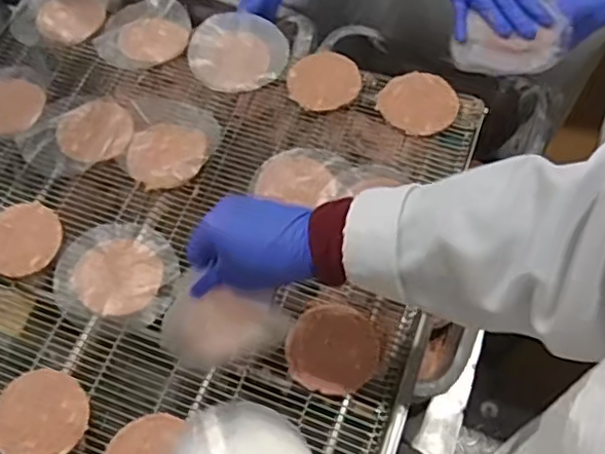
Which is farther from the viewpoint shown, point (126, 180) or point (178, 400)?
point (126, 180)

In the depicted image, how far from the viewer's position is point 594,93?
5.885 ft

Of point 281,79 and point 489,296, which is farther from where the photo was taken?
point 281,79

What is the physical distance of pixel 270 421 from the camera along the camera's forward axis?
465 mm

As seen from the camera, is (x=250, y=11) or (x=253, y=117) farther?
(x=250, y=11)

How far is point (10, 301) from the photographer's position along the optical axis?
2.073 feet

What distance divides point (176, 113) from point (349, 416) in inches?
15.53

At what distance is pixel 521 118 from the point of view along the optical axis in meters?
1.012

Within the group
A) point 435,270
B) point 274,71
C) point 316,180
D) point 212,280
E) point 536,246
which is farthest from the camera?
point 274,71

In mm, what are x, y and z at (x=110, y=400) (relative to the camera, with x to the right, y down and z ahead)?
(-179, 161, 585)

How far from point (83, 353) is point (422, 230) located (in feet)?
1.186

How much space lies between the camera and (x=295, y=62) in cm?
75.4

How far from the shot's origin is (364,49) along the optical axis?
3.378ft

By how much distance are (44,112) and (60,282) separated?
22.1 centimetres

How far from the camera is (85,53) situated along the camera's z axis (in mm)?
779

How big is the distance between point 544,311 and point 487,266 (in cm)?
4.4

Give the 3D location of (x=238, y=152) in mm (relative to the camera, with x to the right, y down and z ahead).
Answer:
(-72, -84, 717)

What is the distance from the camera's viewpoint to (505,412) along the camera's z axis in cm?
129.7

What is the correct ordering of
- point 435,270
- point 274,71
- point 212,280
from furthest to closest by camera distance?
point 274,71
point 212,280
point 435,270

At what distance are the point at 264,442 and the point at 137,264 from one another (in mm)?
262

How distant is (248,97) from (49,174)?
0.239 metres

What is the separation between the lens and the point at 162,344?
609 mm

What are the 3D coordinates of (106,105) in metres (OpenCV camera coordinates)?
(-0.229, -0.142, 0.738)
